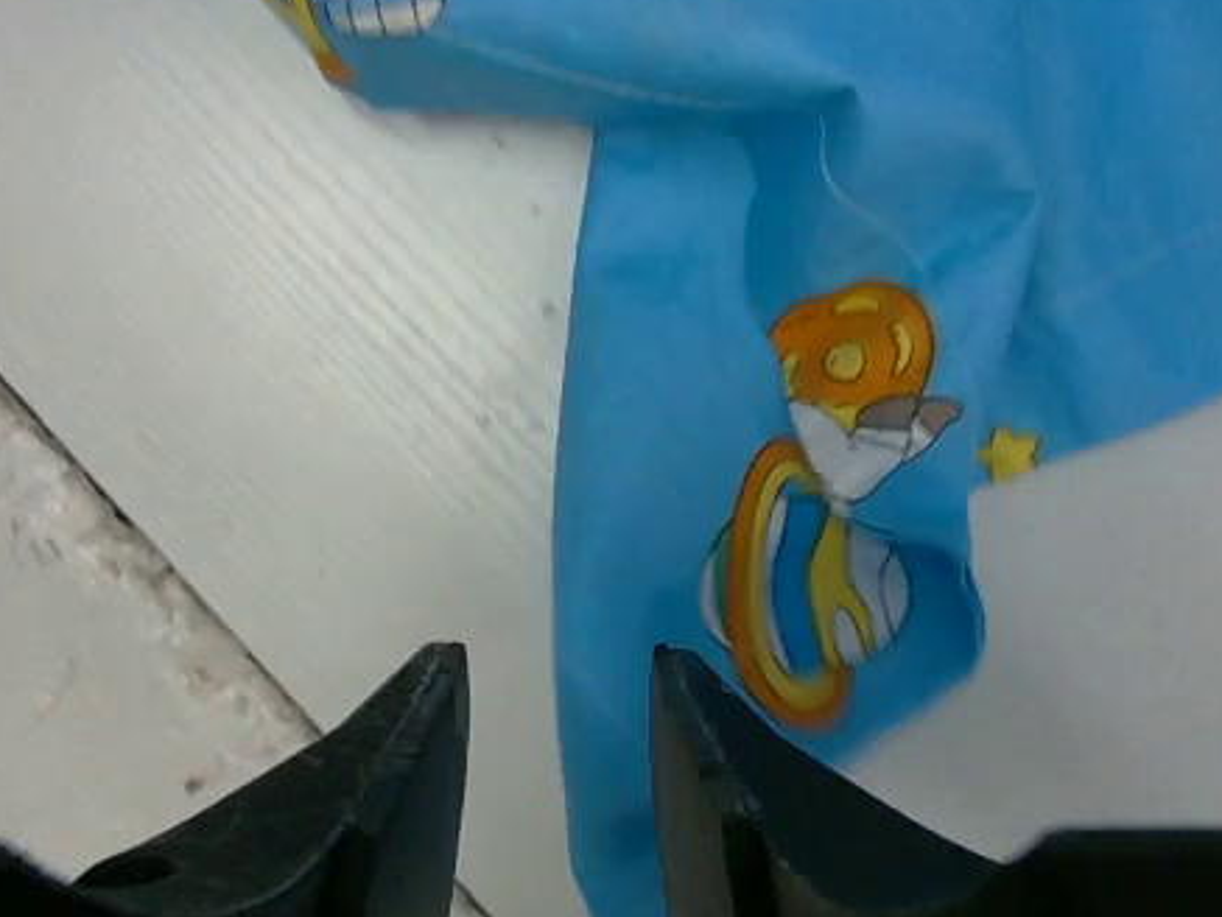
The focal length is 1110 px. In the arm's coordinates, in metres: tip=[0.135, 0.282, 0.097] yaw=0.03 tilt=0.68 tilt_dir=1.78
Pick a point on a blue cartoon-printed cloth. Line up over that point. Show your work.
Blue cartoon-printed cloth: at (1002, 146)
Going straight down, the gripper lands at: (621, 530)
Gap right in the image ≈ 0.073 m
Gap up in the image ≈ 0.077 m
Image right, in the arm's axes = (cos(yaw), sin(yaw)) = (cos(0.03), sin(0.03)) = (1.000, 0.030)
Image up, in the arm's axes = (-sin(yaw), cos(yaw)) = (-0.030, 1.000)
Move = gap right · image right + gap up · image up = 0.073 · (1.000, 0.030) + 0.077 · (-0.030, 1.000) = (0.071, 0.079) m
Goal = tip + move = (0.135, 0.282) + (0.071, 0.079) = (0.206, 0.361) m
Distance to move = √(0.071² + 0.079²) = 0.106 m
Lined up already (within 0.02 m)? 0.106 ≥ 0.02, so no
